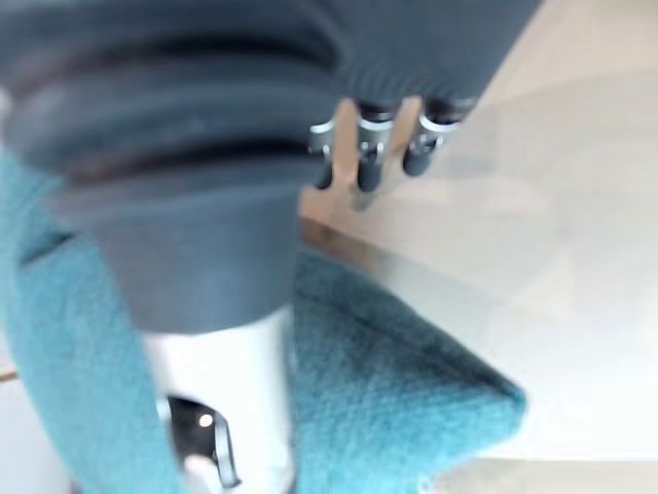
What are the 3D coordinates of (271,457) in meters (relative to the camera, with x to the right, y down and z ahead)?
(-0.011, 0.046, 0.072)

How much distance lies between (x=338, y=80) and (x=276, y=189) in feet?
0.090

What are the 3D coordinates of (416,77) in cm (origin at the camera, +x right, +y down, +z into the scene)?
(2.3, -4.2, 7.3)

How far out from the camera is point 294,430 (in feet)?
0.277

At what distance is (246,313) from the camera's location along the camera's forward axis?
0.202 ft

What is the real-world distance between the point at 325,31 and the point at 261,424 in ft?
0.262

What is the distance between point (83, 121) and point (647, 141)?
171mm

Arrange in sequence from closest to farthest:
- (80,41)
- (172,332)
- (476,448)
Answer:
1. (80,41)
2. (172,332)
3. (476,448)

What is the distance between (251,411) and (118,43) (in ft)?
0.220

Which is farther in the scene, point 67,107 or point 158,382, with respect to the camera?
point 158,382

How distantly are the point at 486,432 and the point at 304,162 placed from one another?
88 mm

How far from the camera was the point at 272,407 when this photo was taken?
71 mm

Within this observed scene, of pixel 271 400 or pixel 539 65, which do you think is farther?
pixel 539 65

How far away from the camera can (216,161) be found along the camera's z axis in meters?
0.051

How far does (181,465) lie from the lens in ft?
0.225

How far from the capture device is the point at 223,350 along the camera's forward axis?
0.199ft

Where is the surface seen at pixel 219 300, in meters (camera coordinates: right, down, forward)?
(-0.019, 0.008, 0.058)

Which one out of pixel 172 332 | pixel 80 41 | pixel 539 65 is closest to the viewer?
pixel 80 41

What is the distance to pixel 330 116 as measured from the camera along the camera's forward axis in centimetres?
6.5

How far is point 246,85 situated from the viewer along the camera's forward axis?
4.9 cm

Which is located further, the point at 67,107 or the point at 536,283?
the point at 536,283

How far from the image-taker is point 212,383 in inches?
2.43
